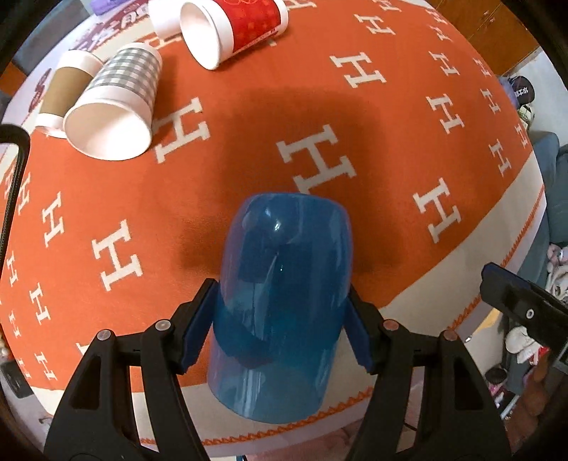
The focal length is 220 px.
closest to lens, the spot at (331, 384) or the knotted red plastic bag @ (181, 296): can't see any knotted red plastic bag
camera depth of the spot at (317, 50): 16.5 centimetres
pixel of the translucent blue plastic cup: (280, 294)
the spot at (429, 323) to the spot at (204, 238) straight line: 20.0 centimetres
